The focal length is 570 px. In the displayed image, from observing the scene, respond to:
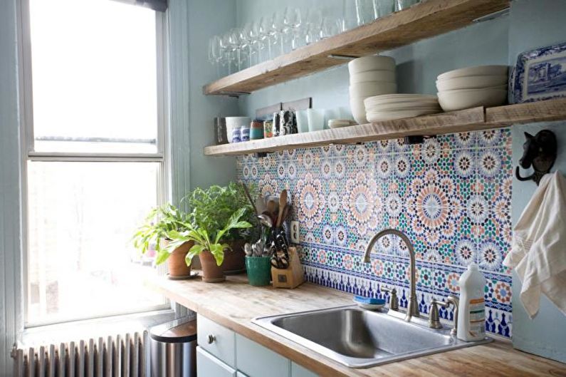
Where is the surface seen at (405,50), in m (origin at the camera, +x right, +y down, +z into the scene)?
(0.50, -0.56, 2.33)

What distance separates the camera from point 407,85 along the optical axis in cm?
233

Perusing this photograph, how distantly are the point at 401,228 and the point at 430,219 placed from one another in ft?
0.54

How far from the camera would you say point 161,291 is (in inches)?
118

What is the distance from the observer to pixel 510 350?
1812 mm

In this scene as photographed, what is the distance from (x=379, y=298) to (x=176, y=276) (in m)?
1.22

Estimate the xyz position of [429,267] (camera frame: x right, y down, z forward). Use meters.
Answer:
(0.59, 0.32, 2.29)

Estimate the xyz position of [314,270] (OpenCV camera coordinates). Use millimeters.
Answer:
(162, 424, 2977)

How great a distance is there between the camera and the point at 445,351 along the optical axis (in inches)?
71.6

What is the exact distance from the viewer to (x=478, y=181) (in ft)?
6.77

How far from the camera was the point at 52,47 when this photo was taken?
3.16 m

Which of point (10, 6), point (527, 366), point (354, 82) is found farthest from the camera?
point (10, 6)

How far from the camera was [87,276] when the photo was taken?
3273mm

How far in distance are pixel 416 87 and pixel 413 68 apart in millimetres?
75

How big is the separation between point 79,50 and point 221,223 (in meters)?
1.26

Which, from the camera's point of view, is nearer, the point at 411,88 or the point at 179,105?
the point at 411,88

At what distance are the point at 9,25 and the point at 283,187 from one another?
5.45 feet

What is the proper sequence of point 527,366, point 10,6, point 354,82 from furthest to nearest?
1. point 10,6
2. point 354,82
3. point 527,366

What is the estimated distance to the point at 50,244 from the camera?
10.4 ft

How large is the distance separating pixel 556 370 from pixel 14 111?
270 cm

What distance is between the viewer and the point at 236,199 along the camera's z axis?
3268 mm

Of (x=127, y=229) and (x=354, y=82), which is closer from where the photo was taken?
(x=354, y=82)

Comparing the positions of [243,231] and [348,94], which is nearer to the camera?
[348,94]
